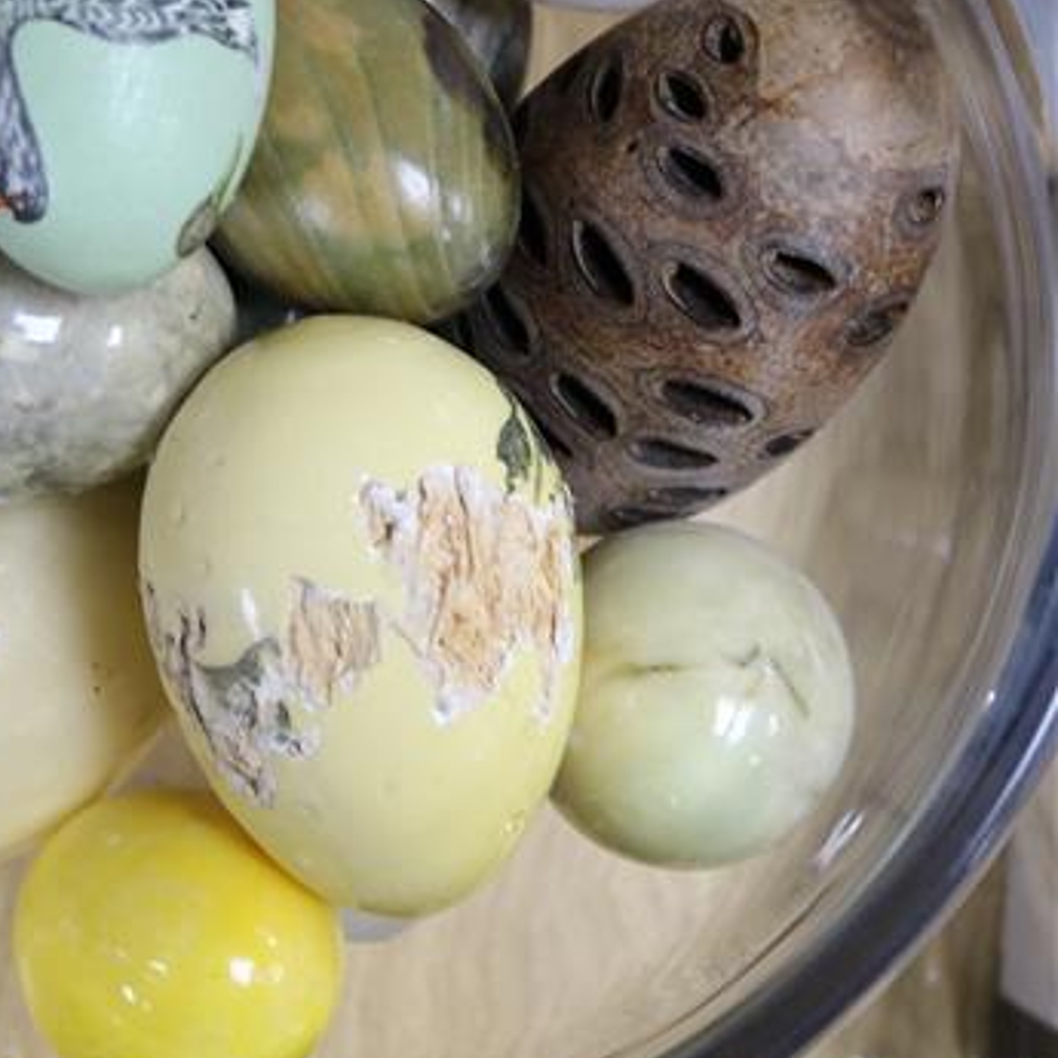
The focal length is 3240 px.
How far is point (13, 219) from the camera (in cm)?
44.2
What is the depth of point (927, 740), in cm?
53.3
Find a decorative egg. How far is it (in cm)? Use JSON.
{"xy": [366, 608], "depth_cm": 45.1}
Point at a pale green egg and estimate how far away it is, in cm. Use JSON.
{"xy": [84, 16], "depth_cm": 43.8}
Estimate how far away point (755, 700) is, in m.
0.49
